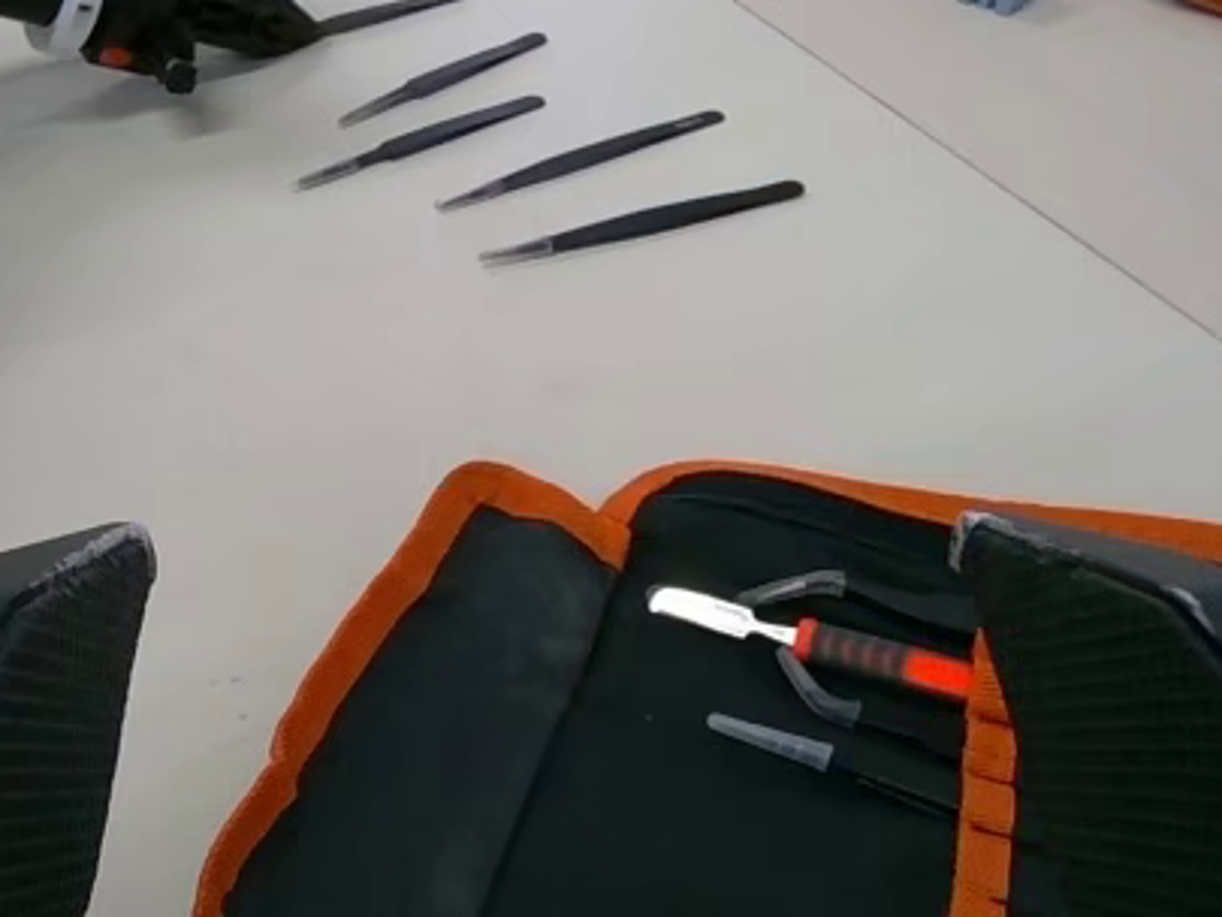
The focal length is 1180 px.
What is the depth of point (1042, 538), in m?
0.091
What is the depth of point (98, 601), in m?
0.089
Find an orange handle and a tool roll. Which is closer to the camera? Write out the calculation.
Orange handle: at (822, 647), depth ≈ 25.6 cm
Tool roll: at (514, 906), depth ≈ 22.2 cm
Comparison: 22.2 < 25.6
Closer: tool roll
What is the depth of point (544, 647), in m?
0.263
